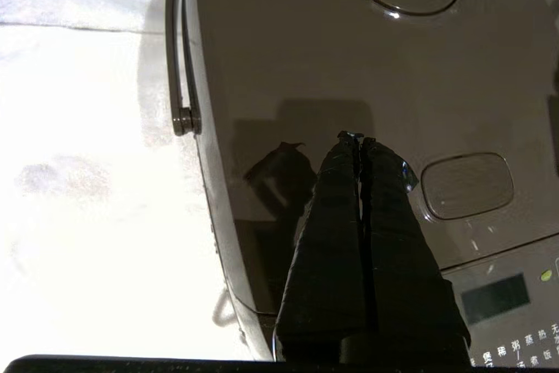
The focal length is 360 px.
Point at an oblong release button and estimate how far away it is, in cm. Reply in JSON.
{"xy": [467, 185], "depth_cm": 18.4}
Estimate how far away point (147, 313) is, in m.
0.322
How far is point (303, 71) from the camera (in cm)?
18.2
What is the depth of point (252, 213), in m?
0.158
